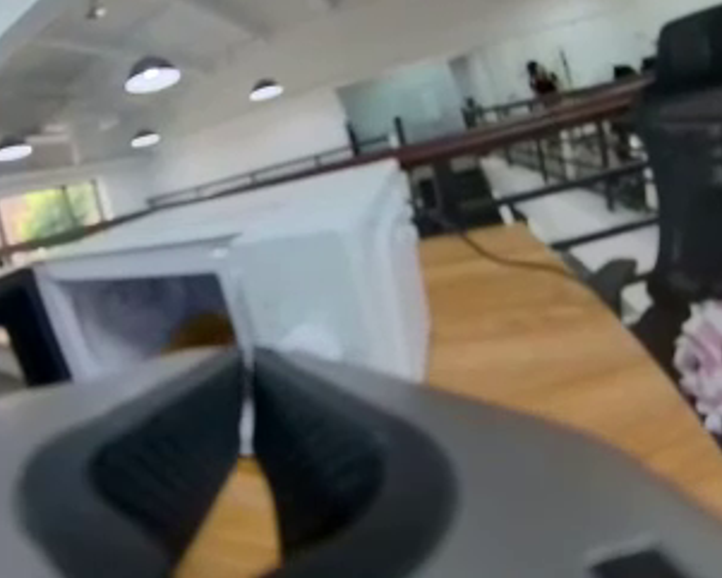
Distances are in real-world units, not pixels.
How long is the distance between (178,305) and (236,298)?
38.0cm

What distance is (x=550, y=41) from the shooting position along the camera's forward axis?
4.598m

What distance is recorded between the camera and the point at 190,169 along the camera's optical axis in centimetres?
550.9

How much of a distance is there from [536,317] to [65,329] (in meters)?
0.638

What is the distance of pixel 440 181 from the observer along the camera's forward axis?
1.085m

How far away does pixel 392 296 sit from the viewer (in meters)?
0.295

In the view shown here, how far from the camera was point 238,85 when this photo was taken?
5.096 metres

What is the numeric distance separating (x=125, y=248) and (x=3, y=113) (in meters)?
6.558

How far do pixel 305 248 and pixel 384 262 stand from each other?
0.085 metres

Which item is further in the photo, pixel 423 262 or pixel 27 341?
pixel 423 262

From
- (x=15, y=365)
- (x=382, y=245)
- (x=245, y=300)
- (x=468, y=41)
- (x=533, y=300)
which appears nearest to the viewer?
(x=245, y=300)

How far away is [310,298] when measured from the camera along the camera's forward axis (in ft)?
0.772

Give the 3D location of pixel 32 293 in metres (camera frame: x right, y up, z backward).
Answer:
(-0.393, -0.036, -0.339)

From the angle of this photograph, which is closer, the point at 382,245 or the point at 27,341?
the point at 382,245

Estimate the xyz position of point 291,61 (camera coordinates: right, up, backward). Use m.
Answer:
(-0.966, 3.625, -4.982)

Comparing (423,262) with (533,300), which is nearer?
(533,300)

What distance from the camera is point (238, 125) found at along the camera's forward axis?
17.429 feet

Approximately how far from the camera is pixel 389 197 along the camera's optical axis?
1.157 ft

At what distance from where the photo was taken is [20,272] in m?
0.319

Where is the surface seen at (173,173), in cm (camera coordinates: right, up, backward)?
(-321.7, 190.3, -548.9)

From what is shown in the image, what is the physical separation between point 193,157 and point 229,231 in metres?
6.213

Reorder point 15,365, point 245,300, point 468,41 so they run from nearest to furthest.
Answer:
point 245,300
point 15,365
point 468,41

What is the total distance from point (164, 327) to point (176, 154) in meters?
6.034
